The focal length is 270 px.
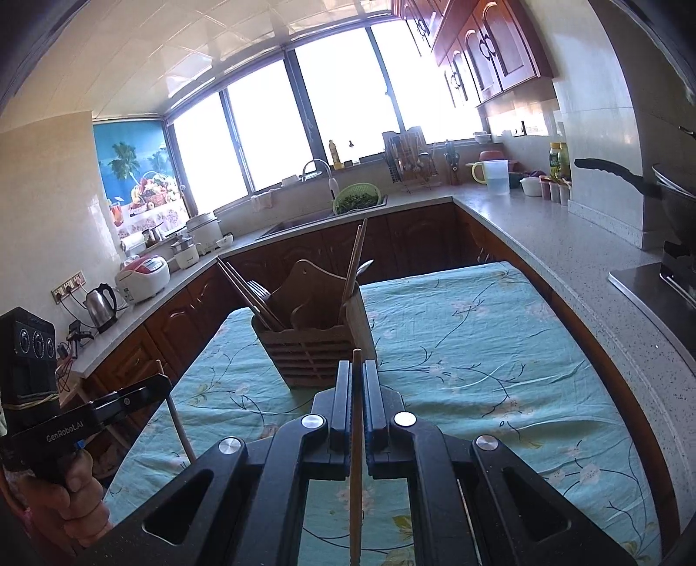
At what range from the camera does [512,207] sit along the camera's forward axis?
0.751 meters

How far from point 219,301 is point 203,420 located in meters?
1.250

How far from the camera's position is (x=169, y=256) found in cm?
149.3

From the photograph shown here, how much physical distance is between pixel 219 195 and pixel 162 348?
1.725 metres

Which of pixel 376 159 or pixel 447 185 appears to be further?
pixel 376 159

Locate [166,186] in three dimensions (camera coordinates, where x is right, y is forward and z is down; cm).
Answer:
(-162.5, 175.9, -97.3)

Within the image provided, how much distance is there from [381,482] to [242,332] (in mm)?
452

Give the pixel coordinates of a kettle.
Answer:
(101, 301)

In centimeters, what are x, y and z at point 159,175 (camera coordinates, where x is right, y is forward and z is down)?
(-166.3, 166.8, -105.4)

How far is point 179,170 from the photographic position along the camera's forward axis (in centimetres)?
193.1

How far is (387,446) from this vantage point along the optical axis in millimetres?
71

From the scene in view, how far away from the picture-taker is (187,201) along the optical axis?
2055mm

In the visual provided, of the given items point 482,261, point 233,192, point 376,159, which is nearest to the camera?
point 482,261

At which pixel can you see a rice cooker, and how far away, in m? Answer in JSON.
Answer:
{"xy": [142, 277], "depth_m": 0.996}

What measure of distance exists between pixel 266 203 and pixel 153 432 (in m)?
1.885

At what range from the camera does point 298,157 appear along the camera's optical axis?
202.6 cm

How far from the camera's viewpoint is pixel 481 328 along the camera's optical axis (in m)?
0.379

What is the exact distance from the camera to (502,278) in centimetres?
48.0

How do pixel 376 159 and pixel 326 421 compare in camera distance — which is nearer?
pixel 326 421
